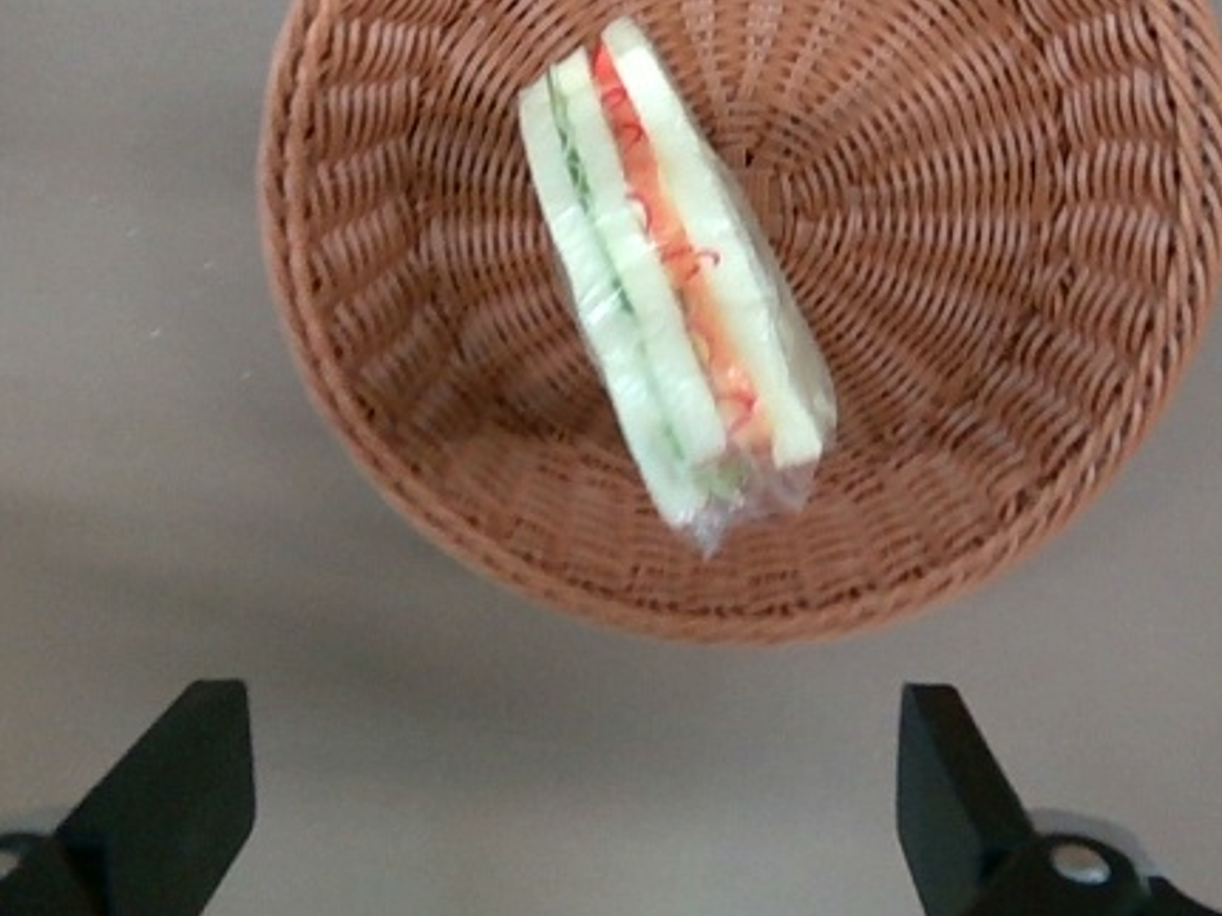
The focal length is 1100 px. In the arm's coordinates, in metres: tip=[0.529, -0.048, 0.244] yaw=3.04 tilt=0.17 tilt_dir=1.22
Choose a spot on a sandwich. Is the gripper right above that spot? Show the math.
Sandwich: at (673, 304)
Going straight down, the gripper lands at: (638, 374)
Offset right in the picture ≈ 0.008 m
Offset up in the picture ≈ 0.016 m
Picture right, in the arm's axes = (cos(yaw), sin(yaw)) = (cos(3.04), sin(3.04)) = (-0.995, 0.101)
Picture up, in the arm's axes = (-sin(yaw), cos(yaw)) = (-0.101, -0.995)
Move = offset right × picture right + offset up × picture up = 0.008 × (-0.995, 0.101) + 0.016 × (-0.101, -0.995) = (-0.010, -0.015) m
Target = tip + move = (0.529, -0.048) + (-0.010, -0.015) = (0.519, -0.063) m
Length of the move = √((-0.010)² + (-0.015)²) = 0.018 m
Lined up (within 0.02 m)? 0.018 < 0.02, so yes
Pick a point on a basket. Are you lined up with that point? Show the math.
Basket: at (999, 24)
Going straight down, the gripper lands at: (638, 374)
Offset right in the picture ≈ 0.110 m
Offset up in the picture ≈ 0.086 m
Picture right, in the arm's axes = (cos(yaw), sin(yaw)) = (cos(3.04), sin(3.04)) = (-0.995, 0.101)
Picture up, in the arm's axes = (-sin(yaw), cos(yaw)) = (-0.101, -0.995)
Move = offset right × picture right + offset up × picture up = 0.110 × (-0.995, 0.101) + 0.086 × (-0.101, -0.995) = (-0.118, -0.074) m
Target = tip + move = (0.529, -0.048) + (-0.118, -0.074) = (0.411, -0.122) m
Length of the move = √((-0.118)² + (-0.074)²) = 0.139 m
Lined up (within 0.02 m)? 0.139 ≥ 0.02, so no
